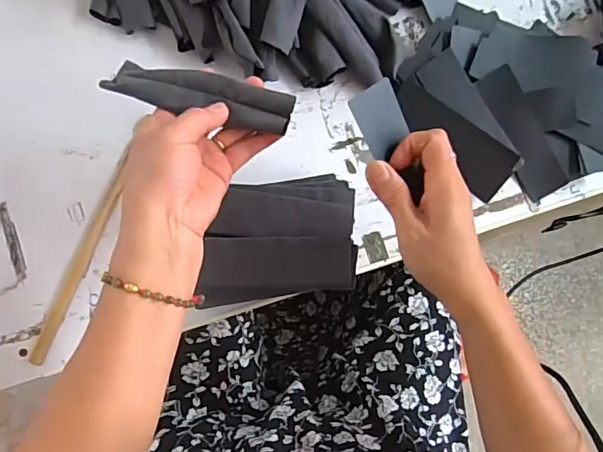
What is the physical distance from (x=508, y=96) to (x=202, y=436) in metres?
0.471

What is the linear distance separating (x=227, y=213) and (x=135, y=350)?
0.507ft

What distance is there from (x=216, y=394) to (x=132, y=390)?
213 mm

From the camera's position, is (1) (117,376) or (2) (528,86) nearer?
(1) (117,376)

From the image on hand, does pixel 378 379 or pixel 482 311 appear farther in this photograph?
pixel 378 379

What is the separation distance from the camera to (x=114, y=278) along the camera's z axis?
327 mm

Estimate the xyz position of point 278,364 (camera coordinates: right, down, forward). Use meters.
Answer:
(-0.035, 0.213, 0.715)

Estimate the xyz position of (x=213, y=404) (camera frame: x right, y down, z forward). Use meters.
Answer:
(-0.096, 0.197, 0.515)

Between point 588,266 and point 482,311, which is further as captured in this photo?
point 588,266

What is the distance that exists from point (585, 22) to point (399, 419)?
52.0cm

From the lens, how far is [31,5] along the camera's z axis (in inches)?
21.64

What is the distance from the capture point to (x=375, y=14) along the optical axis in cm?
53.6

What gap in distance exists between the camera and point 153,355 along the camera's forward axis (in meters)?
0.333

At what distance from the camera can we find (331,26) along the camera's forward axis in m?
0.518

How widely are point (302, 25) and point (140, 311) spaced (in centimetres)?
34.8

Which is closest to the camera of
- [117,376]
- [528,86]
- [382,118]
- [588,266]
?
[117,376]

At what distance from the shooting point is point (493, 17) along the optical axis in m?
0.553

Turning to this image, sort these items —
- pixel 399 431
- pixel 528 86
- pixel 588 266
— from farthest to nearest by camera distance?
pixel 588 266, pixel 528 86, pixel 399 431

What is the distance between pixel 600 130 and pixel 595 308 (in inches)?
39.89

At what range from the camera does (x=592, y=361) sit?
1.262 meters

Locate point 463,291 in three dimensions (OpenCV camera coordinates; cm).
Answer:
(11.8, 4.8, 33.7)

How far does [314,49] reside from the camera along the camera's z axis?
524mm

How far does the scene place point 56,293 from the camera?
48.3 centimetres
